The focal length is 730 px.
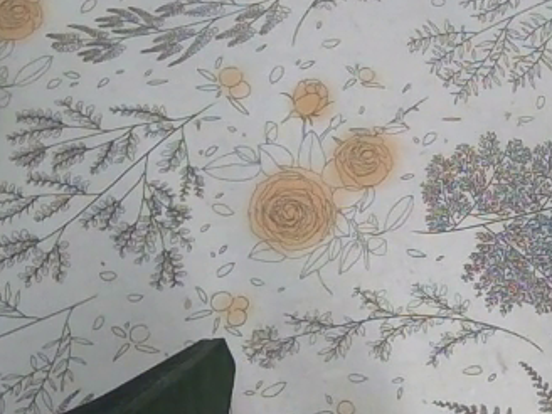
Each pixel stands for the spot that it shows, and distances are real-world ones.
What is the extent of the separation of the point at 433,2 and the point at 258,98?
3.97 inches

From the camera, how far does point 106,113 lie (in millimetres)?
362

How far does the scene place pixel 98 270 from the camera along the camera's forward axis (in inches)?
13.41

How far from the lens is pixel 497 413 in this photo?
0.997 feet

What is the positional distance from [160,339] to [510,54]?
214 mm

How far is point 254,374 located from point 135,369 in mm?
50

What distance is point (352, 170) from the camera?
343mm

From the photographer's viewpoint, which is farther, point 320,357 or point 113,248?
point 113,248

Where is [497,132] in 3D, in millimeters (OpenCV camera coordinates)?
(107, -37, 342)

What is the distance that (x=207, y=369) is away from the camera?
0.138 m

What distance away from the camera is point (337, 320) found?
324mm

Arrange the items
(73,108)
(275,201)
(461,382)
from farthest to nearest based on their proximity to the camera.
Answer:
1. (73,108)
2. (275,201)
3. (461,382)

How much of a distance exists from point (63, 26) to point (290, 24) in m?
0.105

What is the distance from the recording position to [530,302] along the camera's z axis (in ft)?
1.039

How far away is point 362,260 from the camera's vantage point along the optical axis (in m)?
0.330

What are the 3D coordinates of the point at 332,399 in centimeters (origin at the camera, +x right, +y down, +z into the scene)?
(2.5, 8.4, 31.4)

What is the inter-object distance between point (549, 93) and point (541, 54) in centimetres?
2.1

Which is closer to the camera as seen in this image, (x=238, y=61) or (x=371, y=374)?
(x=371, y=374)

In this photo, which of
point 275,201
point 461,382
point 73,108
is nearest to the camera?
point 461,382

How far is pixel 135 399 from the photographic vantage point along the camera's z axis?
11.4 centimetres

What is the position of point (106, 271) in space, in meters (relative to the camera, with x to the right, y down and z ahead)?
(-0.071, 0.029, 0.340)

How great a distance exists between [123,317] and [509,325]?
0.557 feet
